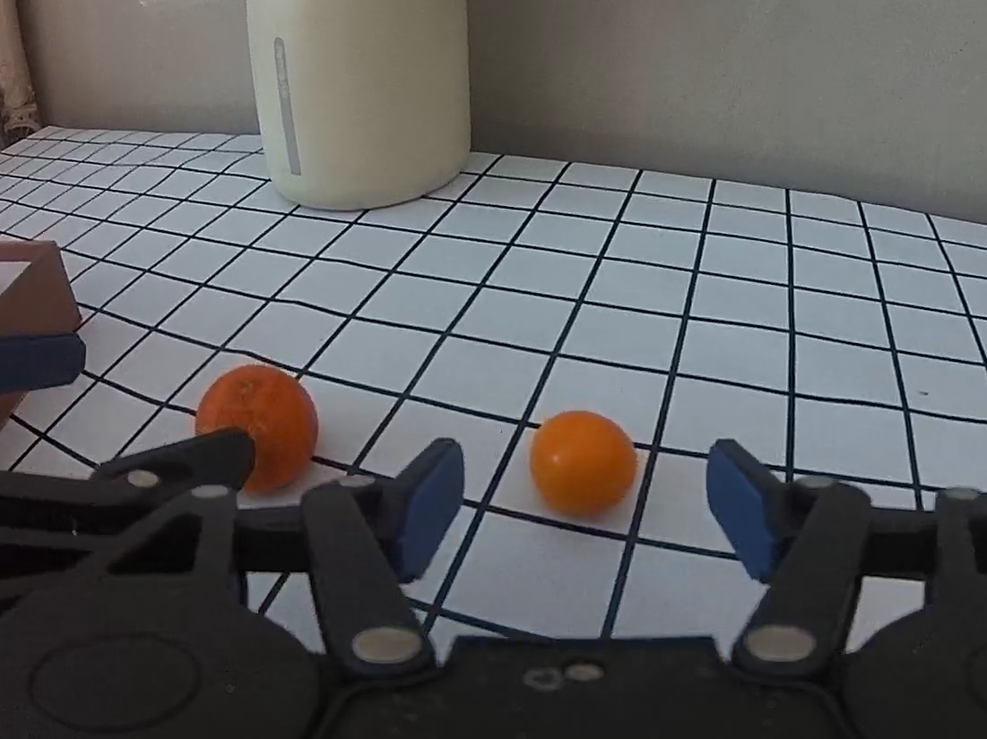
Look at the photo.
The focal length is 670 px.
viewer distance to the smaller orange at pixel (583,462)	18 centimetres.
viewer distance to the box at pixel (38,296)	23 centimetres.
viewer distance to the large orange at pixel (267,413)	18 centimetres.
gripper opening for the smaller orange at pixel (583,462)	3 centimetres.
